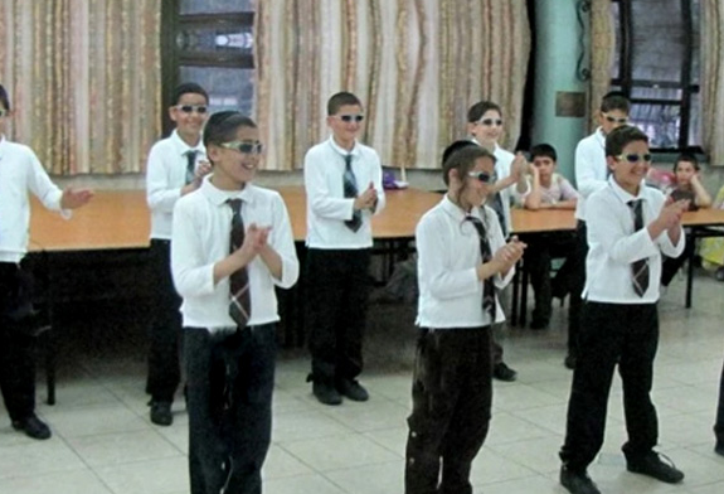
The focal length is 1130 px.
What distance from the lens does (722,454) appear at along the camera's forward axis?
15.6ft

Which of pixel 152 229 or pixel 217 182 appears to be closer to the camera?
pixel 217 182

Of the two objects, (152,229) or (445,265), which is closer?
(445,265)

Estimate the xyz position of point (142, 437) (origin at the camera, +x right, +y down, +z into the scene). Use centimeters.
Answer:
(-95, 83, 491)

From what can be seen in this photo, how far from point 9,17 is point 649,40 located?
5.26 metres

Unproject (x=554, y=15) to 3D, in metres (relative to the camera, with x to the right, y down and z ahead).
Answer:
(1.52, -1.82, 8.91)

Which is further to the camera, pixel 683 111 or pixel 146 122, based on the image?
pixel 683 111

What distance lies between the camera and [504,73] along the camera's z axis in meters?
8.89

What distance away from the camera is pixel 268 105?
26.7 ft

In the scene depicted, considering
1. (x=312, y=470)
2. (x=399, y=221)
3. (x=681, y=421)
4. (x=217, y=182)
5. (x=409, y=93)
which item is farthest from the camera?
(x=409, y=93)

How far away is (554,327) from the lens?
24.7 feet

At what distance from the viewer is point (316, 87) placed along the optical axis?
8.28m

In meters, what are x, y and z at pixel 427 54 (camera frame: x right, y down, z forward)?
(0.50, -1.46, 8.62)

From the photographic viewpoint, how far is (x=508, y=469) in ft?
15.0

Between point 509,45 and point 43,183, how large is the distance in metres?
4.97

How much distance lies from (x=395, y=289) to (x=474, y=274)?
3.47 meters

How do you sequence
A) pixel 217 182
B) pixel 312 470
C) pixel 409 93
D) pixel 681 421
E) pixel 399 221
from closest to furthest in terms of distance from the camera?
pixel 217 182 < pixel 312 470 < pixel 681 421 < pixel 399 221 < pixel 409 93

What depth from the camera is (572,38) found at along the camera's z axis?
8960 mm

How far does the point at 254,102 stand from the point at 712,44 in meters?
4.17

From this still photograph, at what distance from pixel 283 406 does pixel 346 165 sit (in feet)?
3.93

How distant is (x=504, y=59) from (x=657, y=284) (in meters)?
4.97

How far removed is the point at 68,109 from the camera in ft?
24.7

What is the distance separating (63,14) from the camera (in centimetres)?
743
